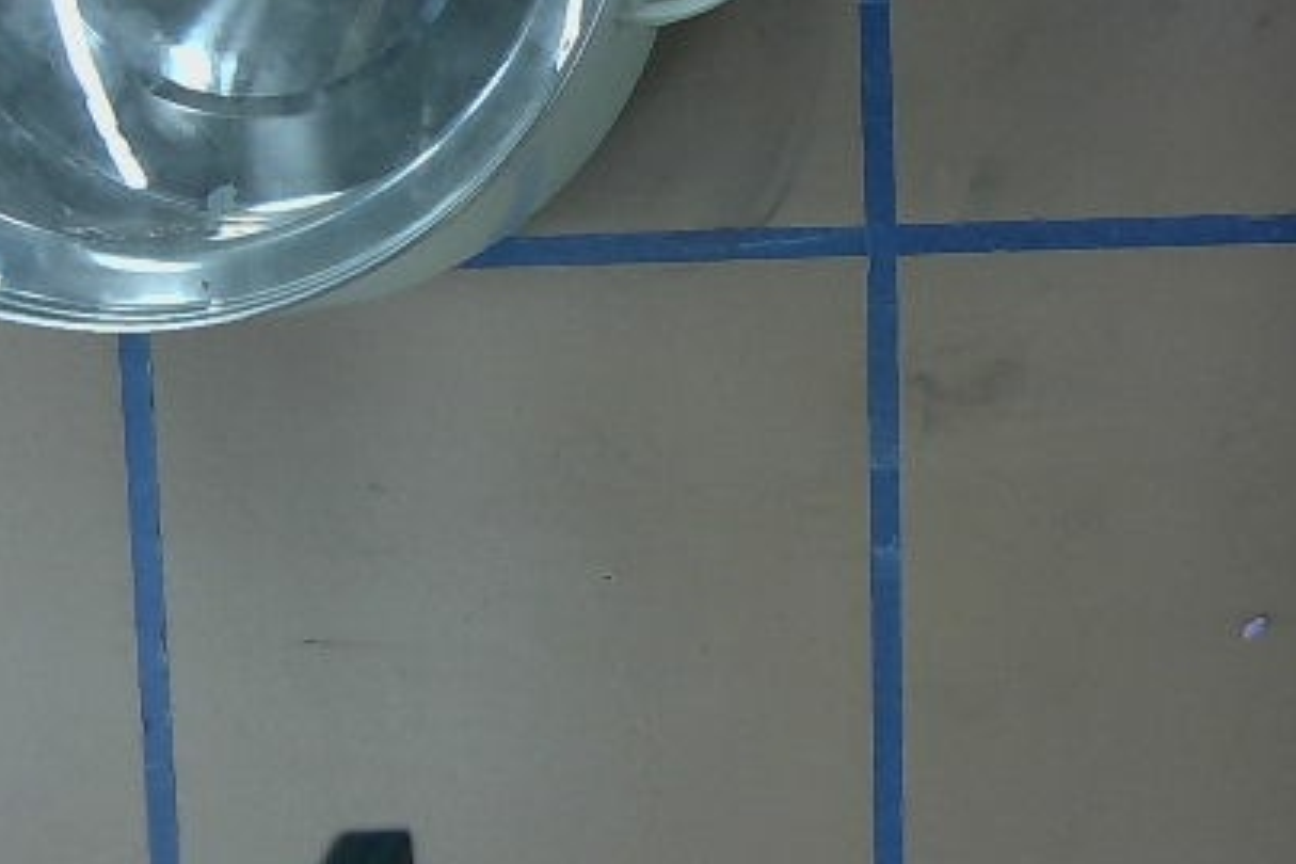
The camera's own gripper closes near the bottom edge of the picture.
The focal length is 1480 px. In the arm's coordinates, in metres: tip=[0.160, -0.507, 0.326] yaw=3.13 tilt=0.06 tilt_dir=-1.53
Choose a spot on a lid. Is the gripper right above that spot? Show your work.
Lid: pixel (321, 17)
Going straight down, the gripper lands at: (791, 445)
Error right in the picture ~ -0.120 m
Error up in the picture ~ 0.126 m
Picture right, in the arm's axes = (cos(yaw), sin(yaw)) = (cos(3.13), sin(3.13)) = (-1.000, 0.012)
Picture up, in the arm's axes = (-sin(yaw), cos(yaw)) = (-0.012, -1.000)
Move = error right * picture right + error up * picture up = -0.120 * (-1.000, 0.012) + 0.126 * (-0.012, -1.000) = (0.118, -0.127) m
Goal = tip + move = (0.160, -0.507) + (0.118, -0.127) = (0.278, -0.634) m
Length of the move = sqrt(0.118**2 + (-0.127)**2) = 0.173 m
Lined up (within 0.02 m)? 0.173 >= 0.02, so no
